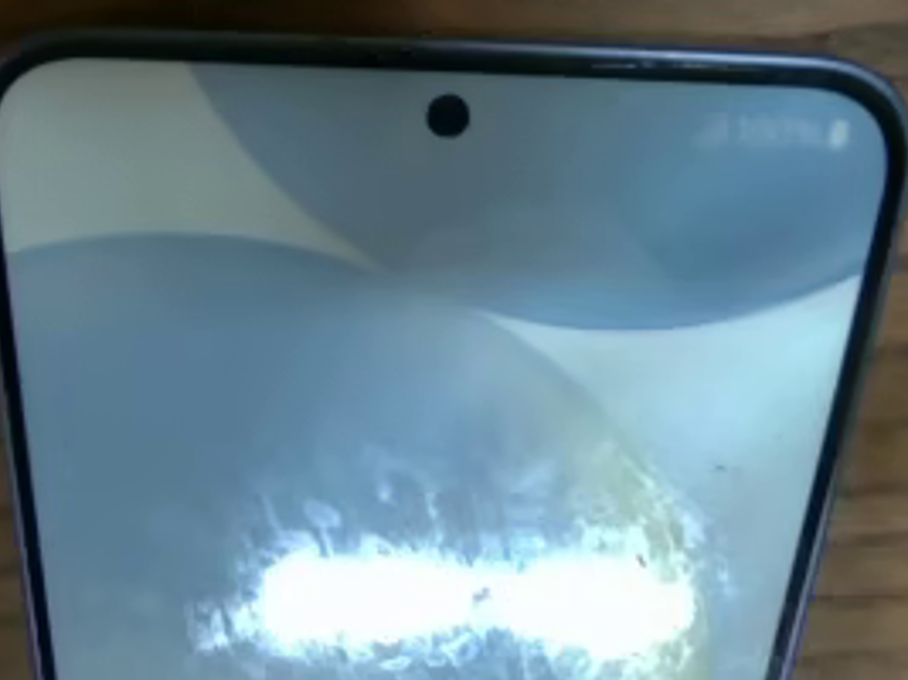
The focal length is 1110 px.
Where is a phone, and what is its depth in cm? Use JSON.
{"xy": [436, 290], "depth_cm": 9.3}
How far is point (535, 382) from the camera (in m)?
0.096
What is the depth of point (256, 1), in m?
0.089
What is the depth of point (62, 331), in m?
0.094
